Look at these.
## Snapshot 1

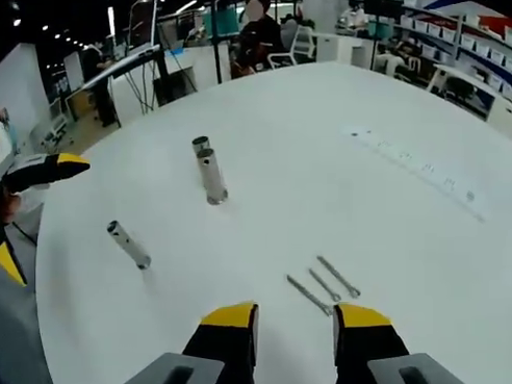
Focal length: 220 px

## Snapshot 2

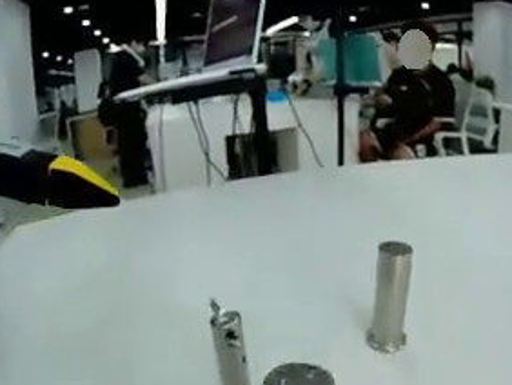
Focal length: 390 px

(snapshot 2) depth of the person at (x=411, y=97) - 2055 millimeters.
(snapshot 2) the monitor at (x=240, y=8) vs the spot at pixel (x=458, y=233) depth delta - 364 millimeters.
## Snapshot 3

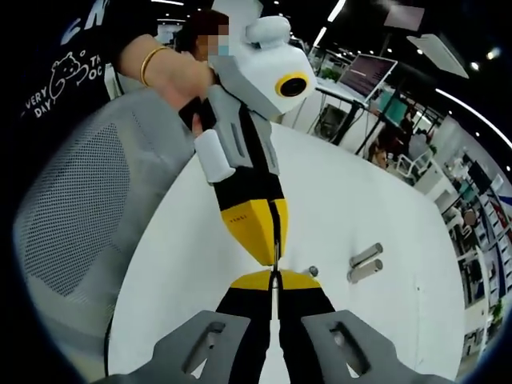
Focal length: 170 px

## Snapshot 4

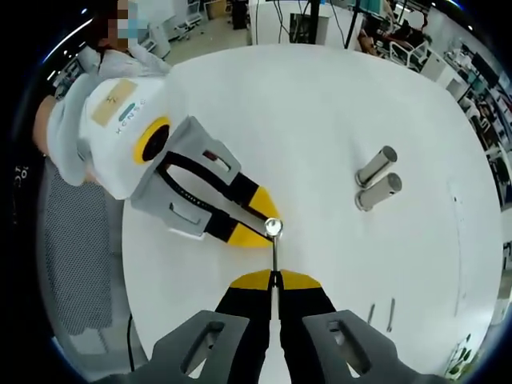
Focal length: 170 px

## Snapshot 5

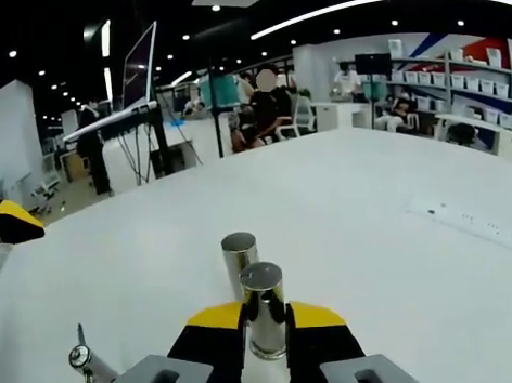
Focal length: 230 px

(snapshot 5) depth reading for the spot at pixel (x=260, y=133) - 2209 millimeters.
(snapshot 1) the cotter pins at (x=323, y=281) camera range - 173 millimeters.
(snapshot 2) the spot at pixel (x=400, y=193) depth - 506 millimeters.
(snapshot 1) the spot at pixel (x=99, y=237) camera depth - 240 millimeters.
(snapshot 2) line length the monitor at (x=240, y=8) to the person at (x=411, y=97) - 1619 millimeters.
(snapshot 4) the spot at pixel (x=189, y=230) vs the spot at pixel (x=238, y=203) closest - The spot at pixel (x=189, y=230).
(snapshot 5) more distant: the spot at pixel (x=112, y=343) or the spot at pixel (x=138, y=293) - The spot at pixel (x=138, y=293).
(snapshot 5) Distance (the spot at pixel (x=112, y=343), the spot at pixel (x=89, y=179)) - 5097 millimeters.
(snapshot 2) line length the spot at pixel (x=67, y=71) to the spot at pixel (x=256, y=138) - 4768 millimeters.
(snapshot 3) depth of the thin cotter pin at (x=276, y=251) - 115 millimeters.
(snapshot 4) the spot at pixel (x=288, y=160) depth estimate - 202 millimeters.
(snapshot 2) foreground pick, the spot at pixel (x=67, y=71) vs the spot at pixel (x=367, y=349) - The spot at pixel (x=367, y=349).
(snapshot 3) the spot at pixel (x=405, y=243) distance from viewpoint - 335 millimeters.
